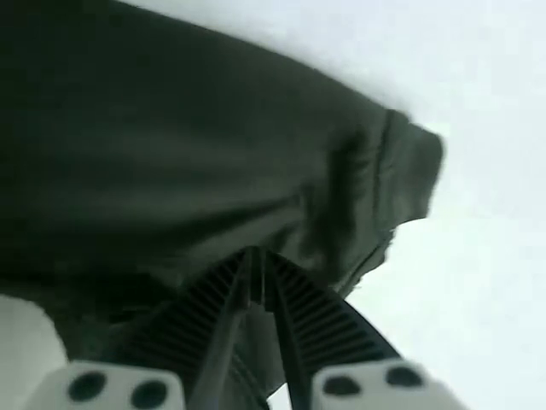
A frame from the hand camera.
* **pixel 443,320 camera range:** 21.1 cm
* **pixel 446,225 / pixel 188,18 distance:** 15.6 cm
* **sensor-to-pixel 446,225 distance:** 19.6 cm
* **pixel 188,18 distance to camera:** 16.6 cm
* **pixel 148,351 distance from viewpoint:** 8.5 cm
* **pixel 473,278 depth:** 20.5 cm
